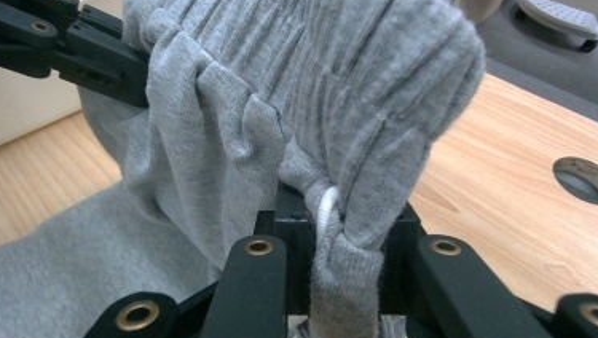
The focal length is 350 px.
From the viewpoint of this photo, the grey fabric located at column 299, row 99 is 87mm away.
The estimated depth of pixel column 589, row 0 from the camera is 1067mm.
Judging by eye, pixel column 196, row 187 is 121mm from the camera.
From pixel column 70, row 24 to the grey fabric located at column 299, row 99 it is 118mm.
The distance between the camera and pixel column 70, row 24 comes out to 143mm.
